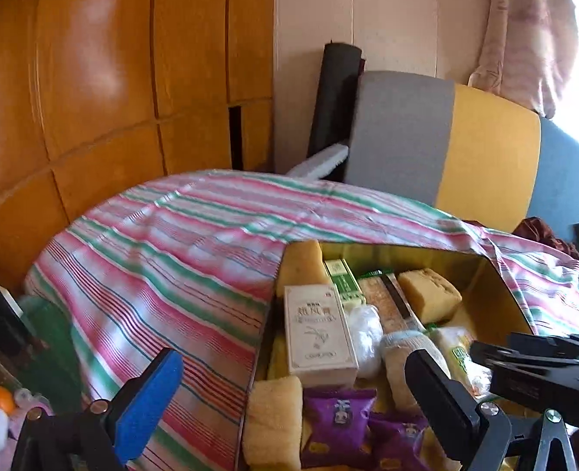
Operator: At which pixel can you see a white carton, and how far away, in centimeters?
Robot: x=319, y=336, 20cm
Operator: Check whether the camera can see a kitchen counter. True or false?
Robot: False
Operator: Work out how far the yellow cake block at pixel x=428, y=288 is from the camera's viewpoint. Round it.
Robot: 26cm
